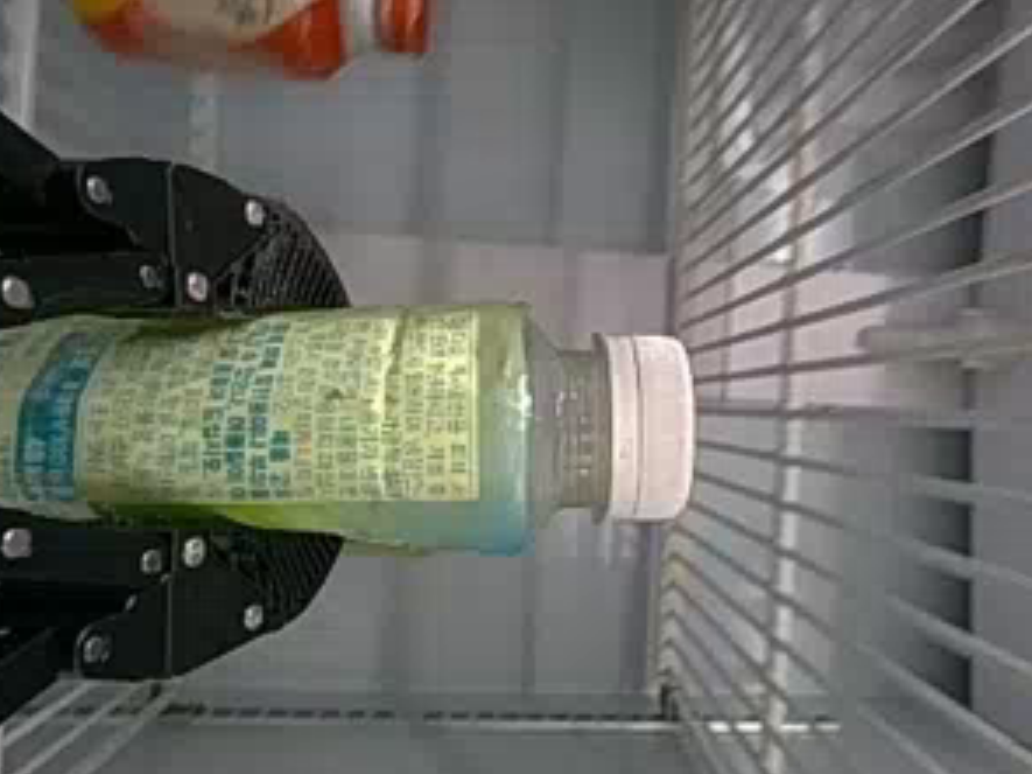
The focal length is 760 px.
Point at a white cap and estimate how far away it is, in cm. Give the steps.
Position in the image: (652, 390)
Endpoints: (645, 338), (656, 520)
Size in pixels = √((656 − 645)² + (520 − 338)²) = 182 px
Real size ≈ 4.0 cm
Distance = focal length × real size ÷ size in pixels = 760 × 4.0 ÷ 182 = 16.7 cm
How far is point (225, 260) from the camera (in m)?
0.144
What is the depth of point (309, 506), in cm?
15.0
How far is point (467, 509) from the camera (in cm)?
14.9
